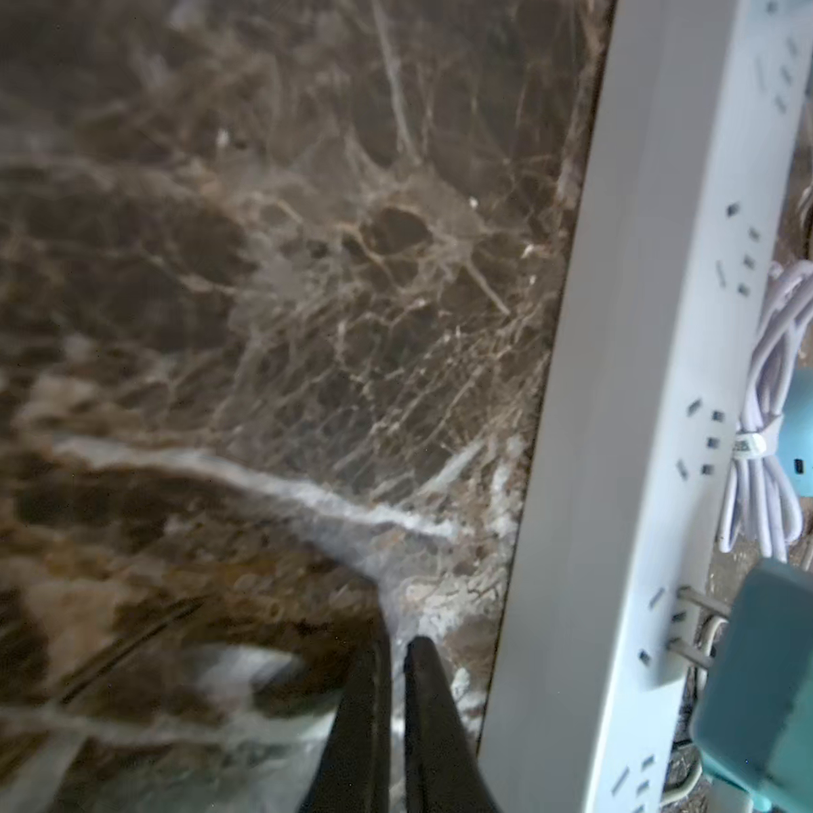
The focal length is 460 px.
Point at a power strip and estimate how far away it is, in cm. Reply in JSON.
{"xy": [709, 63], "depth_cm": 9.2}
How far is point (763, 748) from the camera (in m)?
0.09
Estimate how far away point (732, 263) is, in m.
0.10
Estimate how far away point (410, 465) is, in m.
0.10
